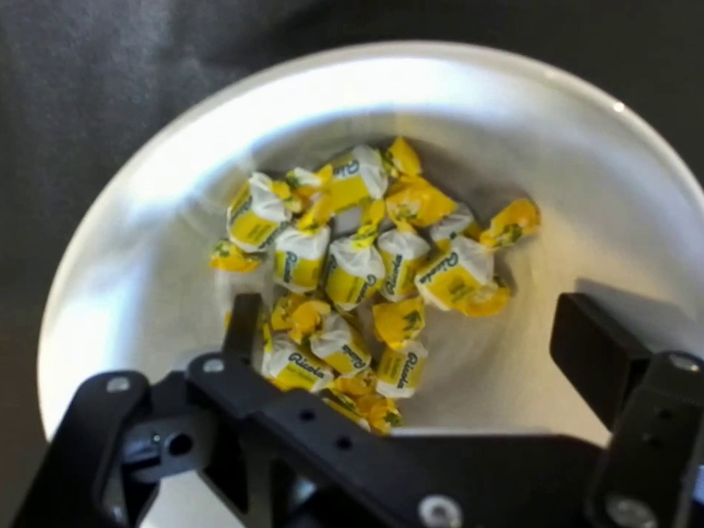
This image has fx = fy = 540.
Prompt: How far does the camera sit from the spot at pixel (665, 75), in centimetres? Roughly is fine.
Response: Measured from the camera, the spot at pixel (665, 75) is 18 centimetres away.

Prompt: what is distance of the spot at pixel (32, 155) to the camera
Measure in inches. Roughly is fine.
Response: The distance from the camera to the spot at pixel (32, 155) is 7 inches.

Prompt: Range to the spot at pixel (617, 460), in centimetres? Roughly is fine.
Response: The estimated depth of the spot at pixel (617, 460) from the camera is 8 centimetres.

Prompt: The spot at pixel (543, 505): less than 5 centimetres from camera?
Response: No.

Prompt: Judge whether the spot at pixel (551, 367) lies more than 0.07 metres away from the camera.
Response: Yes.

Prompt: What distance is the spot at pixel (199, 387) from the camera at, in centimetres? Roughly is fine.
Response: The z-distance from the camera to the spot at pixel (199, 387) is 11 centimetres.

